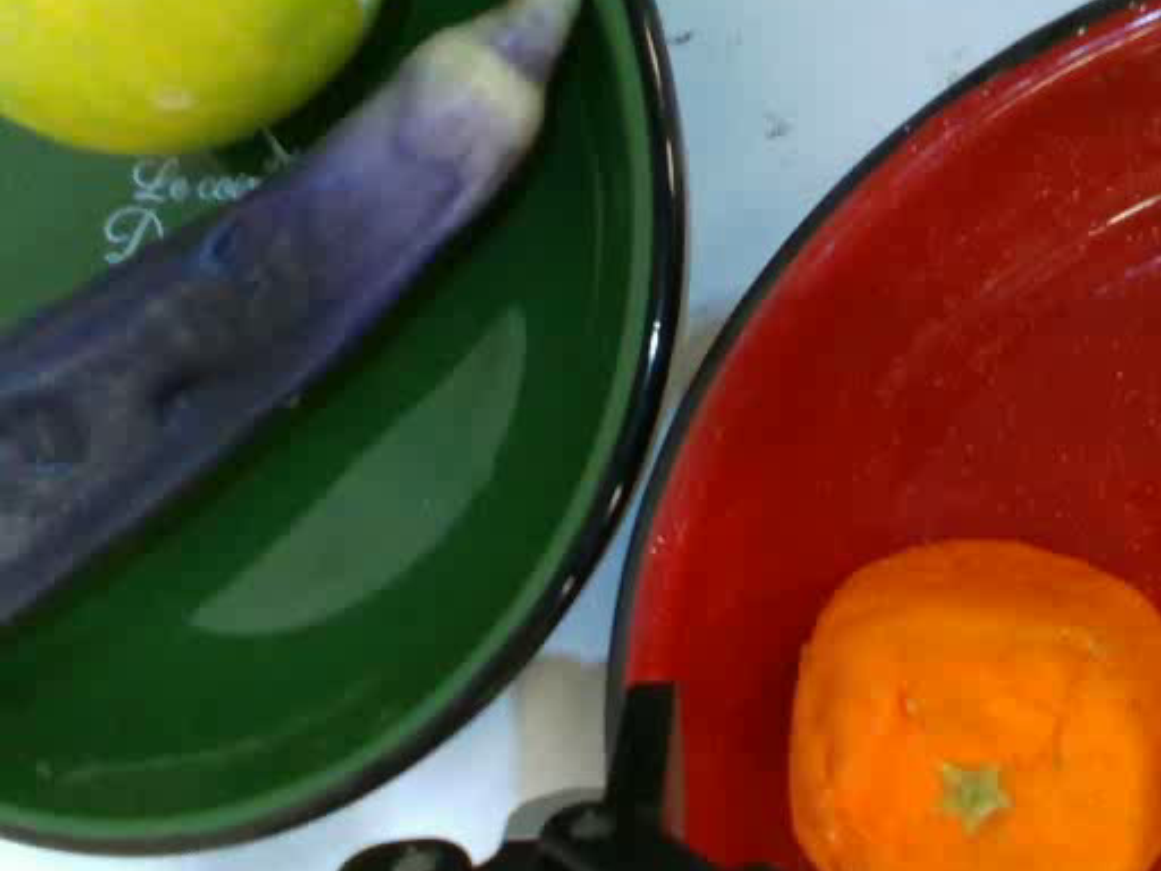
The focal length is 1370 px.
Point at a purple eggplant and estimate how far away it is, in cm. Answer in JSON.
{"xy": [250, 302], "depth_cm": 23.5}
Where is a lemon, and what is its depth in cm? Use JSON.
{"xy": [184, 30], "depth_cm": 20.9}
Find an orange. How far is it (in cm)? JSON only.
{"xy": [980, 731], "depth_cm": 19.4}
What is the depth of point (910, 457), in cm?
24.0
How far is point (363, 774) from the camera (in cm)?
23.9
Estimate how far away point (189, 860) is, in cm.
28.4
